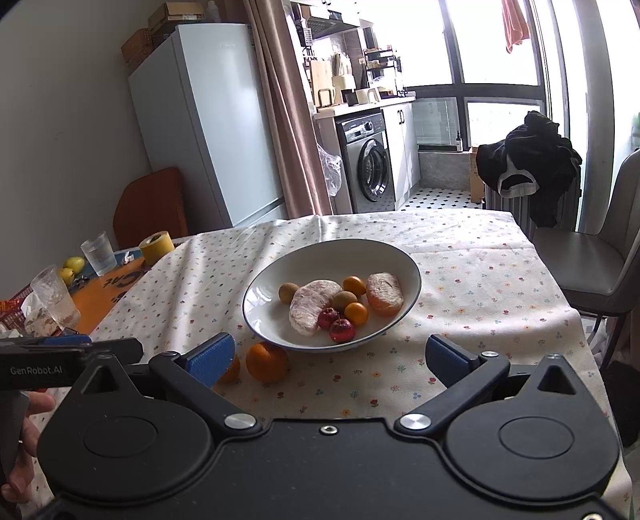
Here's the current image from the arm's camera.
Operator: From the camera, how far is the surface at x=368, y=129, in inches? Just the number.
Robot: 73
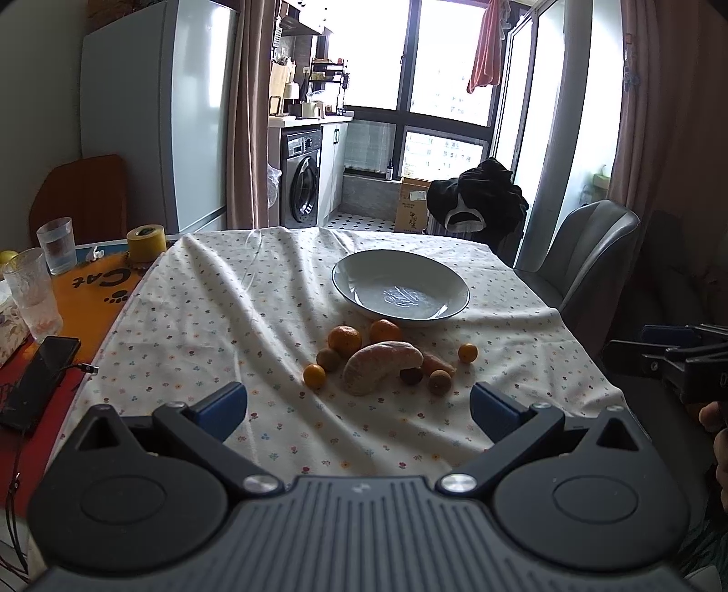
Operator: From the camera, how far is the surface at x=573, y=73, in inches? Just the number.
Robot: 38
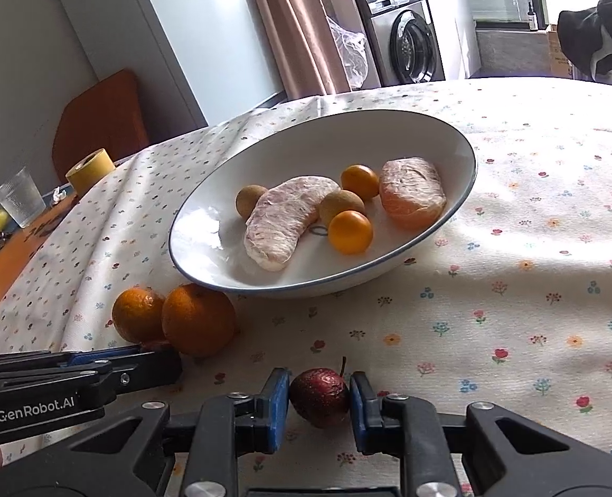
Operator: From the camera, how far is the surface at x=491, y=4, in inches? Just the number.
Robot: 84
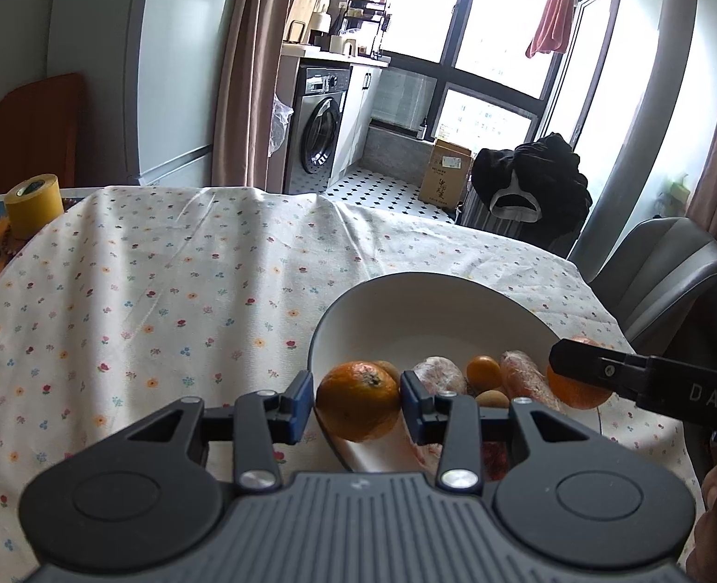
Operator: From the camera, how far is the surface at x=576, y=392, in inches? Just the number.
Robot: 6
